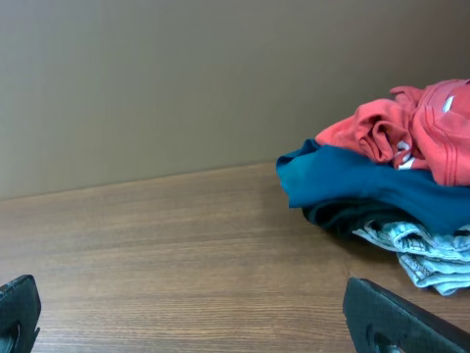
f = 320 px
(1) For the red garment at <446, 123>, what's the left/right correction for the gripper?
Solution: right: 23.8 cm
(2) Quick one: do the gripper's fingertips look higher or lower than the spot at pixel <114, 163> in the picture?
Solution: lower
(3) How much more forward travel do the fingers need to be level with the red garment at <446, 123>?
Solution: approximately 22.7 cm
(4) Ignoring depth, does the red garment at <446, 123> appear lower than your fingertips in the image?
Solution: no
